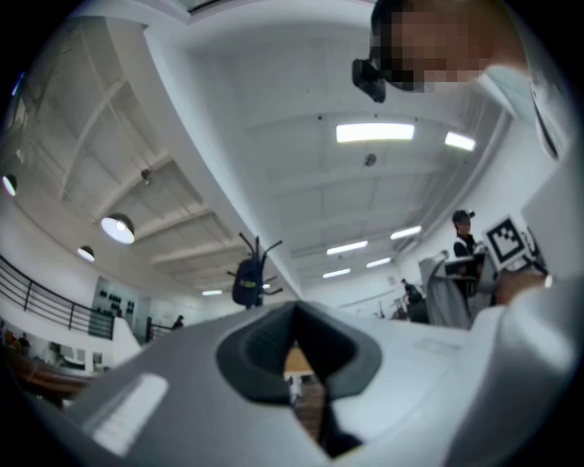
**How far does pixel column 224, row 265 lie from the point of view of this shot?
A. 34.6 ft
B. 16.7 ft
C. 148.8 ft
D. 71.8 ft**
B.

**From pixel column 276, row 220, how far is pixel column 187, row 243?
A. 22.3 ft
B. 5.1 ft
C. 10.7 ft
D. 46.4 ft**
C.

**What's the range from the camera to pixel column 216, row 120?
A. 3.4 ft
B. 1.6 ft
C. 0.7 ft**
A.

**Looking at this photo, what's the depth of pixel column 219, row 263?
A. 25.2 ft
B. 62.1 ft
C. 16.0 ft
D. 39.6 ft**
C.

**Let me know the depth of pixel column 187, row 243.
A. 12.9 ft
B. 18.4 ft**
A.

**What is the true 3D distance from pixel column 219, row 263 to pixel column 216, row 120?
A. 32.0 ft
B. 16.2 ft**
B.

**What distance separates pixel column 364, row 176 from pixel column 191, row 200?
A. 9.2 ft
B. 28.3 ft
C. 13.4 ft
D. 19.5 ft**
C.

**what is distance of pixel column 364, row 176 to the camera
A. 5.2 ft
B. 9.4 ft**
B.

